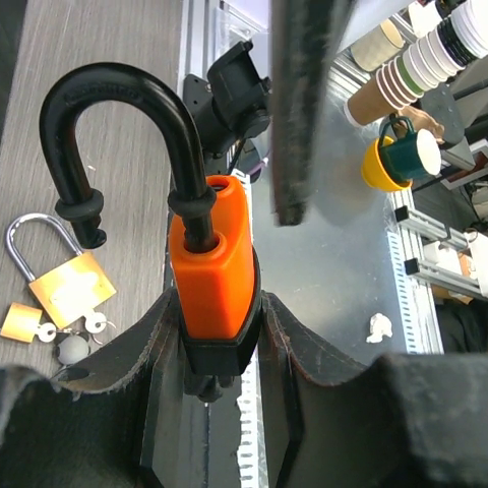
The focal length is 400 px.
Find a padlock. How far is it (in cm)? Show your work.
Pixel: (76, 287)
Edge pixels: (24, 215), (89, 313)
Size in pixels = √((89 − 24)² + (313 − 215)²) = 118 px
True size ≈ 11.1 cm
Depth = focal length × true size ÷ size in pixels = 400 × 11.1 ÷ 118 = 37.6 cm
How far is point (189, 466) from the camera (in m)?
0.393
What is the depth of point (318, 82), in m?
0.066
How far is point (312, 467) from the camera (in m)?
0.061
